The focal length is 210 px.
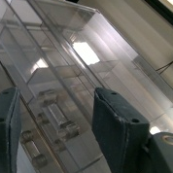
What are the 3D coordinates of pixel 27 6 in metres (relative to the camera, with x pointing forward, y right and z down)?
(0.170, -0.048, -0.067)

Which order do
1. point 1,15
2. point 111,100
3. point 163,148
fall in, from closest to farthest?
point 163,148 → point 111,100 → point 1,15

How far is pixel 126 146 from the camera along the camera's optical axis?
0.252 feet

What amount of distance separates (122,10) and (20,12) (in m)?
1.292

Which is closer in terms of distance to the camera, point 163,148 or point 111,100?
point 163,148

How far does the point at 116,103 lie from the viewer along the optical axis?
0.089 meters

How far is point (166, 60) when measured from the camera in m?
1.313

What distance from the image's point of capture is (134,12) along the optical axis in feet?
4.398

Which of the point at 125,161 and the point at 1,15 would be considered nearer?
the point at 125,161

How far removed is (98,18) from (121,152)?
0.791 ft

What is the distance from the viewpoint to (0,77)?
210 millimetres

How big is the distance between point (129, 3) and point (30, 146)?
1307 millimetres

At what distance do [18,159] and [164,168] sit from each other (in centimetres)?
16.0

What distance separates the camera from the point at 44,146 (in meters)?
0.183

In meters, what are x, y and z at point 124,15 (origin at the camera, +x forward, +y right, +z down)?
(1.372, 0.216, -0.427)

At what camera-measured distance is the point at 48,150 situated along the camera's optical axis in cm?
18.0

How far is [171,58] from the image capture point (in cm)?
129.9

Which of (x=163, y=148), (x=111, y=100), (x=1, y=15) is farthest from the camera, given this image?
(x=1, y=15)

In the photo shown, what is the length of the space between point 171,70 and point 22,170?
4.050ft

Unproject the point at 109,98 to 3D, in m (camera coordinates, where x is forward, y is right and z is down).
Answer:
(0.093, 0.009, 0.005)

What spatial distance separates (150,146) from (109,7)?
1.422m

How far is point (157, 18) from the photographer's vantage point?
1.296m
